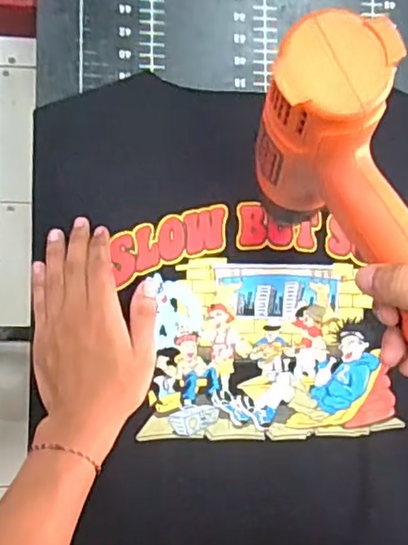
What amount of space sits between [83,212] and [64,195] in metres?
0.02

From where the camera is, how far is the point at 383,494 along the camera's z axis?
1.672 ft

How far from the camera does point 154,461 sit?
1.670ft

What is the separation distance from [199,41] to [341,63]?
0.28 meters

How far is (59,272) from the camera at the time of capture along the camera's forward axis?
1.652ft

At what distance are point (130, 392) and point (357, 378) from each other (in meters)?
0.20

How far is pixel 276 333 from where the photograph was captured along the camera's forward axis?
52.8 cm

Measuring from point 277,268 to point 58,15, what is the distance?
0.29 meters

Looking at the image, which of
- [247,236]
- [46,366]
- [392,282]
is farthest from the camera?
[247,236]

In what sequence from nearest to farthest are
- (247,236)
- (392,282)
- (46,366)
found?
(392,282)
(46,366)
(247,236)

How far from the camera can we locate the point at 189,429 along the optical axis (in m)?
0.51

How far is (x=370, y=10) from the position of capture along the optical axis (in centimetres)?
58.6

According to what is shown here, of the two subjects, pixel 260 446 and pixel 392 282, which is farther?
pixel 260 446

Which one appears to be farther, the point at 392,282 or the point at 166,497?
the point at 166,497

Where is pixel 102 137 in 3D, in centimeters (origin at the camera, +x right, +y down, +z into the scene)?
(-8.6, -11.4, 55.2)

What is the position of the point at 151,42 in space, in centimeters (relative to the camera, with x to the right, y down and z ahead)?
(-4.4, -19.8, 56.5)

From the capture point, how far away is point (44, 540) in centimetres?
39.3

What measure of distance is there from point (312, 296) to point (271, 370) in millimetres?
74

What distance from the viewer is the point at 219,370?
20.48 inches

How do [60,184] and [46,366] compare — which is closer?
[46,366]

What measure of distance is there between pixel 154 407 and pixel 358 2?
1.349 feet

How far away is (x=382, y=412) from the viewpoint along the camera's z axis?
0.52m

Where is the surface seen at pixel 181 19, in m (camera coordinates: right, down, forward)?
(-0.018, -0.221, 0.570)
